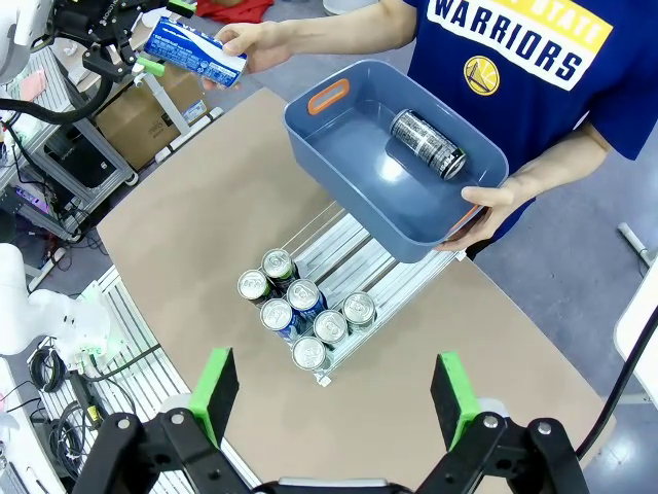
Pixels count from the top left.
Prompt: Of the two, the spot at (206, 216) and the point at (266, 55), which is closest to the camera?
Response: The point at (266, 55)

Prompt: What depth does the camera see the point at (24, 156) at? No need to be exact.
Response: About 122 cm

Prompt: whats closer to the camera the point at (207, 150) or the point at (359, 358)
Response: The point at (359, 358)

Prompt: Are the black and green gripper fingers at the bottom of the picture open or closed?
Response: Open, with nothing between them

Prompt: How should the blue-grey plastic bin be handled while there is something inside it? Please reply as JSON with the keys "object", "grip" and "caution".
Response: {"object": "blue-grey plastic bin", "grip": "hold it firmly by the rim or the orange-edged handles", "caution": "keep it level so the can inside does not roll or fall out"}

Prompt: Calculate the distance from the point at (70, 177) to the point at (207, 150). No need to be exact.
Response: About 124 cm

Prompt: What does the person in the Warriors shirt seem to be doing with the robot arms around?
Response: The person holds a bin with a can in it and has a hand on a blue can by a robot gripper, apparently while handling or sorting drink cans.

